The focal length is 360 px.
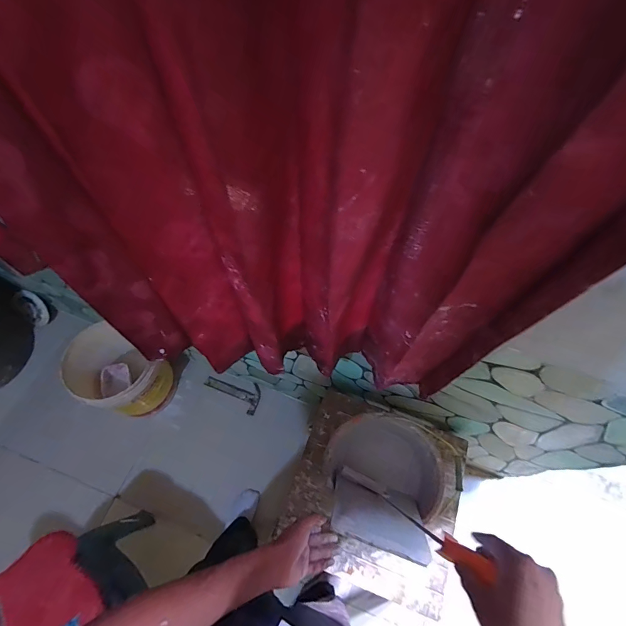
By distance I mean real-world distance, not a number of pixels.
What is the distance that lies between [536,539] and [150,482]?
155.8cm

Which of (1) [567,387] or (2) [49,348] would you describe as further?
(2) [49,348]

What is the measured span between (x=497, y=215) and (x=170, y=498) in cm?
159.0

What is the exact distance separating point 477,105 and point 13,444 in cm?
198.2

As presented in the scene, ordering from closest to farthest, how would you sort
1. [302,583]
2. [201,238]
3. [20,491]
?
[201,238] → [302,583] → [20,491]

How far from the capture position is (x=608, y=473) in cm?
139.8

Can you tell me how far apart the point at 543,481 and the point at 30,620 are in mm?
1671

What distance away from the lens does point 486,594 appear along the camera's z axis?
0.326m

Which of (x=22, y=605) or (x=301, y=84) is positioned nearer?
(x=301, y=84)

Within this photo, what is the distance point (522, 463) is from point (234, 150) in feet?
4.201

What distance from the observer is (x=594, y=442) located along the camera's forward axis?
0.810 meters

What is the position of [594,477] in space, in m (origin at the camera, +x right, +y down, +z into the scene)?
(1.104, 0.646, 1.398)

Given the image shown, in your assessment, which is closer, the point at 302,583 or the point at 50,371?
the point at 302,583

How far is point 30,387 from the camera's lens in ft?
5.134

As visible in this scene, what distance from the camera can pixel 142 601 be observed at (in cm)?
39.7

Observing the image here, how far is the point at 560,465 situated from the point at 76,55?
4.381ft

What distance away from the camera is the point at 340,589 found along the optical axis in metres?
1.218

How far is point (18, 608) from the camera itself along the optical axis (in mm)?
760

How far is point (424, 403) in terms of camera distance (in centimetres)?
106.2

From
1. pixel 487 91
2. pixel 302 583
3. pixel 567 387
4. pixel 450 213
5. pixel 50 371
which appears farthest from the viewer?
pixel 50 371

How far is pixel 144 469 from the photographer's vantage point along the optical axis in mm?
1451

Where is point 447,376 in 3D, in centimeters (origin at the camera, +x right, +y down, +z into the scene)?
(23.2, 10.9, 61.5)

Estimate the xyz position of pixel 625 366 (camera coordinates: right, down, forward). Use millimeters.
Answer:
(482, 83, 551)
